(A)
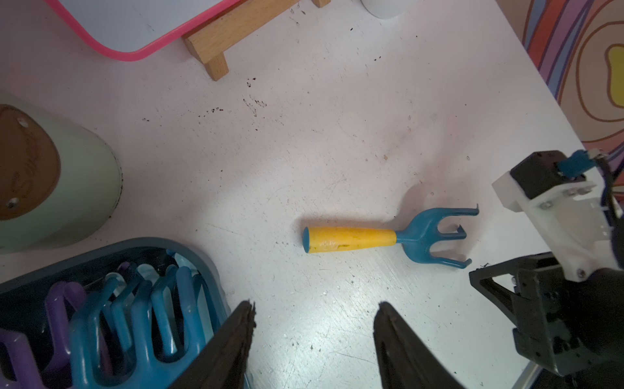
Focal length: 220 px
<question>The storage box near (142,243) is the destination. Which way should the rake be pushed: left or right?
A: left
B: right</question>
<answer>A</answer>
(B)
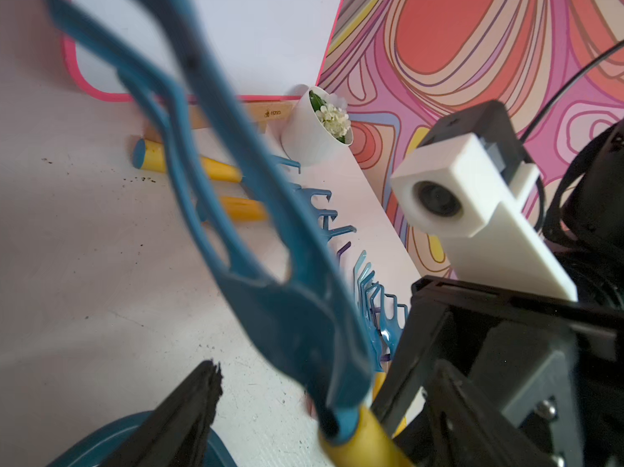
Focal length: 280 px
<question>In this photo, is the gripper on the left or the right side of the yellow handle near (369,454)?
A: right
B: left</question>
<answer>B</answer>
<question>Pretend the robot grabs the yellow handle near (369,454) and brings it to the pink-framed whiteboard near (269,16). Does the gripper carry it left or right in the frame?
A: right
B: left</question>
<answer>B</answer>
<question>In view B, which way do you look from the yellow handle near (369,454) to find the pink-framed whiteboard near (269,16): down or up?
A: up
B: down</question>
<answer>A</answer>
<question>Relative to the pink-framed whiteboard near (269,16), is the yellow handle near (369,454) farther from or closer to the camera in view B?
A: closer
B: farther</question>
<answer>A</answer>
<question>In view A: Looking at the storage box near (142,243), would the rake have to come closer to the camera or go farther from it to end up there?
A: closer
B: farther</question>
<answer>A</answer>
